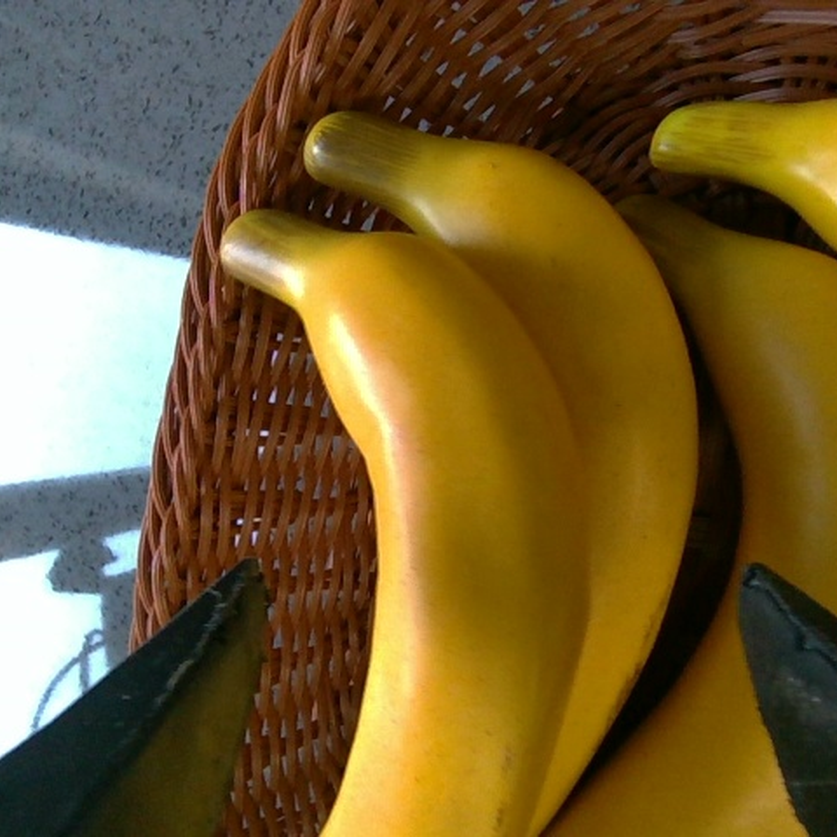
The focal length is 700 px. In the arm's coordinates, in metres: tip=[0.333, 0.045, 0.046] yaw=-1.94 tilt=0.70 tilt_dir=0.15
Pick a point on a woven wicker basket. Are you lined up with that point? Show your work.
Woven wicker basket: pixel (257, 475)
Going straight down, the gripper lands at: (509, 578)
Gap right in the picture ≈ -0.083 m
Gap up in the picture ≈ 0.014 m
Picture right, in the arm's axes = (cos(yaw), sin(yaw)) = (cos(-1.94), sin(-1.94)) = (-0.361, -0.933)
Picture up, in the arm's axes = (-sin(yaw), cos(yaw)) = (0.933, -0.361)
Move = gap right × picture right + gap up × picture up = -0.083 × (-0.361, -0.933) + 0.014 × (0.933, -0.361) = (0.043, 0.072) m
New position = tip + move = (0.333, 0.045) + (0.043, 0.072) = (0.376, 0.117) m
Length of the move = √(0.043² + 0.072²) = 0.084 m
Lined up (within 0.02 m)? 0.084 ≥ 0.02, so no
